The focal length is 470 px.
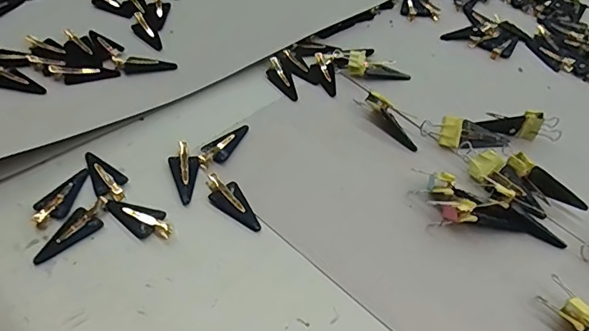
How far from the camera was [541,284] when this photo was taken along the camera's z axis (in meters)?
0.338

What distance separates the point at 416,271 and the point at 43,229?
0.911ft

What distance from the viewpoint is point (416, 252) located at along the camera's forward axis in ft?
1.173

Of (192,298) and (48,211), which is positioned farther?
(48,211)

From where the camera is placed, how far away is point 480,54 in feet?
1.796

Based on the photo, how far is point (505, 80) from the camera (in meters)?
0.517

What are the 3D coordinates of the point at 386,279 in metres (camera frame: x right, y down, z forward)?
(0.068, 0.083, 0.345)

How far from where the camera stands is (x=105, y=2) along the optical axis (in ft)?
1.778

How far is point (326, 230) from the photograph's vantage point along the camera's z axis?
37.1 centimetres

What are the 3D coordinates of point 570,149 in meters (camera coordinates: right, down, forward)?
(0.257, -0.015, 0.439)

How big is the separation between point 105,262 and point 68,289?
29 millimetres

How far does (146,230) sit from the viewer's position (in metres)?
0.352

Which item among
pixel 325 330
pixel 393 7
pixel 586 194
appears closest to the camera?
pixel 325 330

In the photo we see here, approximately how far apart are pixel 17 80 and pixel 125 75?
0.097 meters

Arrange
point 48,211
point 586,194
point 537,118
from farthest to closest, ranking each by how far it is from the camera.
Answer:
point 537,118, point 586,194, point 48,211

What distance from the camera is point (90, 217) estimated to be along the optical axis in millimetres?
353

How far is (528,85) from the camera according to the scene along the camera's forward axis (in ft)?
1.690

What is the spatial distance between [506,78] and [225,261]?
0.374 m

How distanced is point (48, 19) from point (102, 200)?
0.304 meters

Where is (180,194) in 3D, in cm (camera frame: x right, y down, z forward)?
(-9.1, 2.3, 37.7)

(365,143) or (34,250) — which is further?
(365,143)

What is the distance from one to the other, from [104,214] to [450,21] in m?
0.468

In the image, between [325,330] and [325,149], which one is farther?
[325,149]
